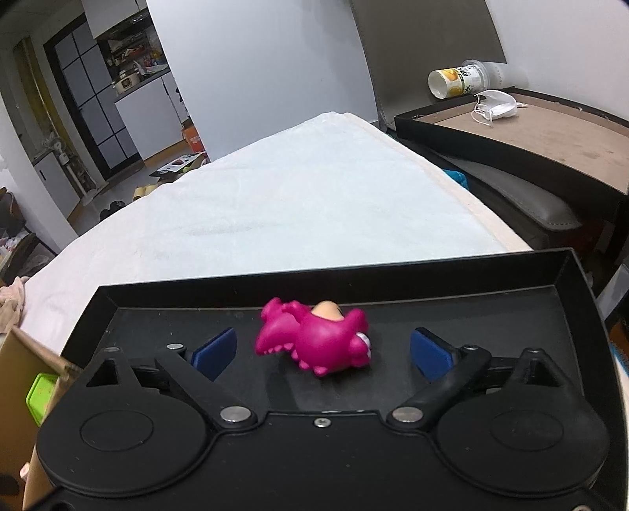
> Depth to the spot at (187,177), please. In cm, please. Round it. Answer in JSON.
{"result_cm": 48}
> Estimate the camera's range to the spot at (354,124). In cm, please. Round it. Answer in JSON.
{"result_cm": 43}
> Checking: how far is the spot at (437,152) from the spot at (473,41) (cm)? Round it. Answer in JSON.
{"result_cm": 45}
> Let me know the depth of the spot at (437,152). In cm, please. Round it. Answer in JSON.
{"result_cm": 37}
